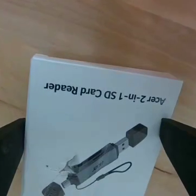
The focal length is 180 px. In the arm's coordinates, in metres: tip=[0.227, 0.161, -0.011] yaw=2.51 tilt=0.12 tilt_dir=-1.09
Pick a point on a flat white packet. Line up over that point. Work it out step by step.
Flat white packet: pixel (98, 125)
Spot straight below the gripper: (98, 128)
Gap right in the image ≈ 0.000 m
Gap up in the image ≈ 0.002 m
Image right, in the arm's axes = (cos(yaw), sin(yaw)) = (cos(2.51), sin(2.51)) = (-0.807, 0.590)
Image up, in the arm's axes = (-sin(yaw), cos(yaw)) = (-0.590, -0.807)
Move = gap right · image right + gap up · image up = 0.000 · (-0.807, 0.590) + 0.002 · (-0.590, -0.807) = (-0.001, -0.002) m
New position = tip + move = (0.227, 0.161) + (-0.001, -0.002) = (0.226, 0.159) m
Length of the move = √((-0.001)² + (-0.002)²) = 0.002 m
Lined up to begin with (within 0.02 m)? 0.002 < 0.02, so yes
